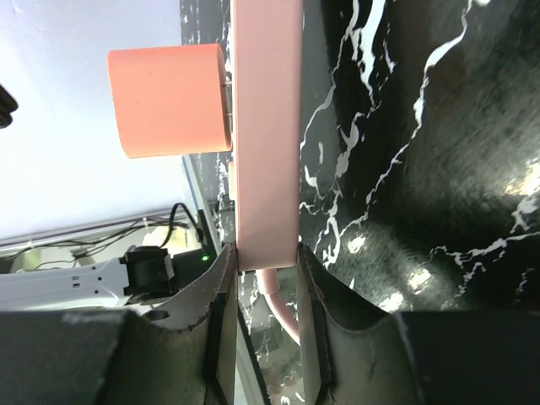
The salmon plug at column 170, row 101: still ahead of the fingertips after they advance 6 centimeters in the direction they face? no
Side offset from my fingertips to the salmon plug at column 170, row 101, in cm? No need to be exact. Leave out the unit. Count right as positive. -4
